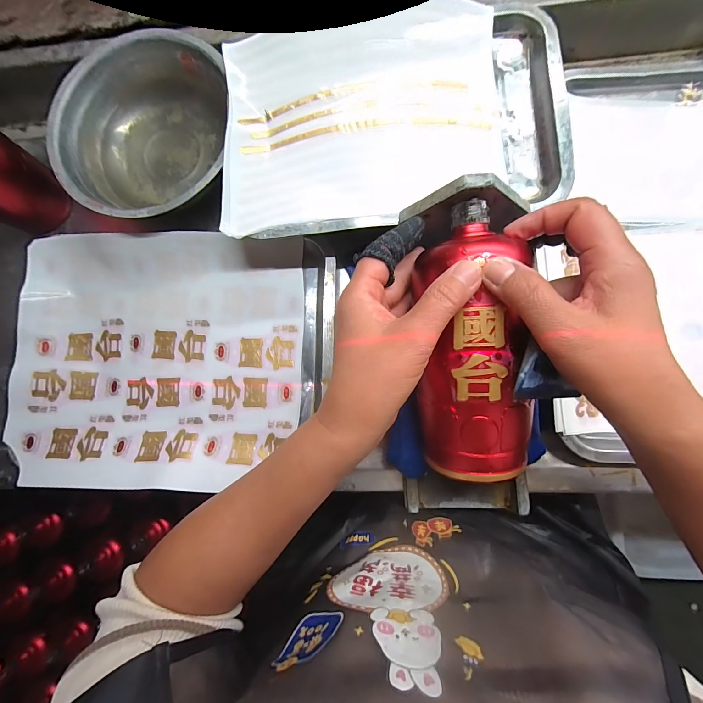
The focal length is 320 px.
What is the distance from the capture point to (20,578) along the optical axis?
0.593 m

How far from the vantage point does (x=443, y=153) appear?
0.289 metres

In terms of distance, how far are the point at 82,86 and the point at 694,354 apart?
0.674 m

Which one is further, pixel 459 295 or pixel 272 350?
pixel 272 350

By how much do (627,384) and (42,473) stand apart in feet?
1.628

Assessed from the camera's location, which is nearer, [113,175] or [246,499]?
[246,499]

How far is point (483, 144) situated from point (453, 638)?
14.73 inches

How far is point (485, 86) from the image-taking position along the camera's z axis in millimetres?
299

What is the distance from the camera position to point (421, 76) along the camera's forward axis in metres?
0.304

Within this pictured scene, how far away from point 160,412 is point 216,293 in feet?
0.464

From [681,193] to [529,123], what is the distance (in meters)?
0.181

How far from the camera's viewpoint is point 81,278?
0.363 meters

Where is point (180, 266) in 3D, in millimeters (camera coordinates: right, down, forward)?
(-188, -93, 350)

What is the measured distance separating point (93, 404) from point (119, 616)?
222 mm

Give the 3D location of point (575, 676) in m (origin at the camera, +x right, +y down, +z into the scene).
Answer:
(0.111, 0.161, 0.159)

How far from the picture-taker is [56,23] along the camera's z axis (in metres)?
0.370

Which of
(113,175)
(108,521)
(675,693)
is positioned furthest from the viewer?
(108,521)

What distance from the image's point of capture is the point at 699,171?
0.321m

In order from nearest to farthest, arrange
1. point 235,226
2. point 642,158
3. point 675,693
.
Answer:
point 675,693 < point 235,226 < point 642,158

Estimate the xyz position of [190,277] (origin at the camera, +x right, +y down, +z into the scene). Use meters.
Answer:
(-0.177, -0.081, 0.350)

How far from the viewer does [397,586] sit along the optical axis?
230 mm

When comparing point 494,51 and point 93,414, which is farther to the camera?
point 93,414

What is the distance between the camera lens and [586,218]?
0.579 ft
